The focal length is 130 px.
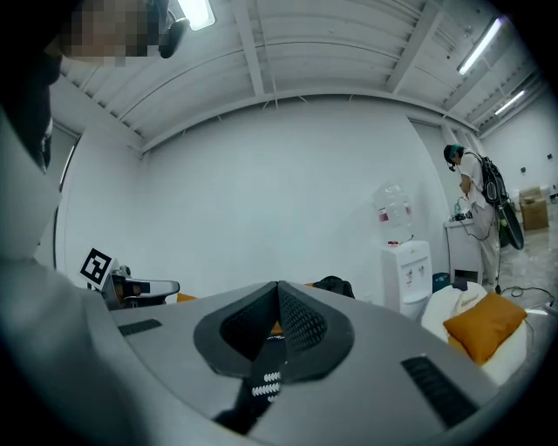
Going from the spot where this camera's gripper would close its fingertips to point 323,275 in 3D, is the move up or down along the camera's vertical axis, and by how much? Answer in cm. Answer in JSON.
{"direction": "down", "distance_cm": 43.1}

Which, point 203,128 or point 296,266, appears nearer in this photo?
point 296,266

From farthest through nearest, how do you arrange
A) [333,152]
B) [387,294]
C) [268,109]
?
[268,109] > [333,152] > [387,294]

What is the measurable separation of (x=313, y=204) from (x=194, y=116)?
1792 mm

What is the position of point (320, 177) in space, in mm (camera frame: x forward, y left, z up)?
(1192, -384, 408)

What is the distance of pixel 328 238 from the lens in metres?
1.104

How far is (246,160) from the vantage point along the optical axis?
1289 mm

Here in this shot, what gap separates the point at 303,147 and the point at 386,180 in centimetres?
94.3

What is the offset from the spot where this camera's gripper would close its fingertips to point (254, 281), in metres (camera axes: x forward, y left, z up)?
(0.994, 0.225, -0.501)

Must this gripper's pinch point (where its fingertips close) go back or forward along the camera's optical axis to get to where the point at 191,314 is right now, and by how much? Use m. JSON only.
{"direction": "back", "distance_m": 0.051}

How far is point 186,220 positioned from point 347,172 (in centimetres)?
175.6

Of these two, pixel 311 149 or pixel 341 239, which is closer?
pixel 341 239

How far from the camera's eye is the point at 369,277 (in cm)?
101.5

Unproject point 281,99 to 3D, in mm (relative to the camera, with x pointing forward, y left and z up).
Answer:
(1395, -14, 1610)

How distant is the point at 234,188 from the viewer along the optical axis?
1.253 meters

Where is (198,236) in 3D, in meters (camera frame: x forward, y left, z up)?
(1.212, 0.834, -0.169)

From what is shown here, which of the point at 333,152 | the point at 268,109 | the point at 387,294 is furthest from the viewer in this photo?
the point at 268,109

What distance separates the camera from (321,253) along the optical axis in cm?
109.1

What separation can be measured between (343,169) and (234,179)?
1.099 m

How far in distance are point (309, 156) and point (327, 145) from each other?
0.242m

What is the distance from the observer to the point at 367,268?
1.029 m

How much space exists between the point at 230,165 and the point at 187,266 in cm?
117.6

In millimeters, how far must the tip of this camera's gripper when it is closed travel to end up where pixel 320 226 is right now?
1082

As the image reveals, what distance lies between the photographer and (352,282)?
1024mm

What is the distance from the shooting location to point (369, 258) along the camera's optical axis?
104.2 cm

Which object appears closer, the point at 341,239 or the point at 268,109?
the point at 341,239

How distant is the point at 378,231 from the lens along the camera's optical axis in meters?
1.068
